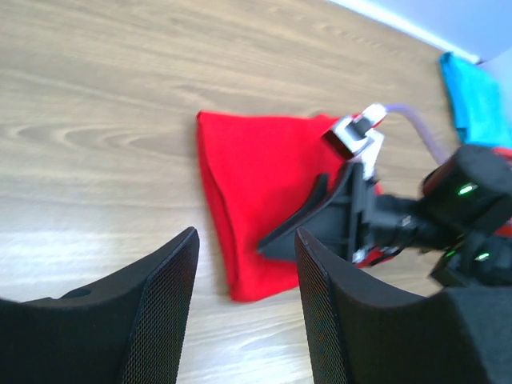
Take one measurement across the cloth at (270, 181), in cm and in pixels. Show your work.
Real size ≈ 20.7 cm
Opposite edges: (270, 117), (270, 295)
Size in pixels = 295 − 117 = 178 px
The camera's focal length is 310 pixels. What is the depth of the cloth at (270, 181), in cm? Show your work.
Distance = focal length × real size ÷ size in pixels = 310 × 20.7 ÷ 178 = 36.1 cm
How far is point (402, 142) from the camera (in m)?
0.528
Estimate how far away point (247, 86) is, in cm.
40.7
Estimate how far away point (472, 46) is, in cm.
73.1
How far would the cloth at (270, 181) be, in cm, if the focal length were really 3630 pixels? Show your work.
Distance = focal length × real size ÷ size in pixels = 3630 × 20.7 ÷ 178 = 422.1 cm
